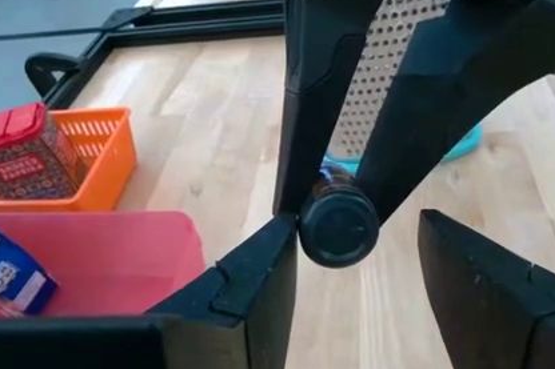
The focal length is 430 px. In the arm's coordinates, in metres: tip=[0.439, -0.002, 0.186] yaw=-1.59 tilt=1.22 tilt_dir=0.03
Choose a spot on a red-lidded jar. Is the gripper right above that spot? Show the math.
Red-lidded jar: at (16, 152)
Spot straight below the gripper: (355, 224)
Error right in the picture ≈ -0.270 m
Error up in the picture ≈ 0.192 m
Picture right, in the arm's axes = (cos(yaw), sin(yaw)) = (cos(-1.59), sin(-1.59)) = (-0.019, -1.000)
Picture up, in the arm's axes = (-sin(yaw), cos(yaw)) = (1.000, -0.019)
Move = error right × picture right + error up × picture up = -0.270 × (-0.019, -1.000) + 0.192 × (1.000, -0.019) = (0.197, 0.266) m
New position = tip + move = (0.439, -0.002) + (0.197, 0.266) = (0.636, 0.264) m
Length of the move = √(0.197² + 0.266²) = 0.331 m
Lined up (within 0.02 m)? 0.331 ≥ 0.02, so no
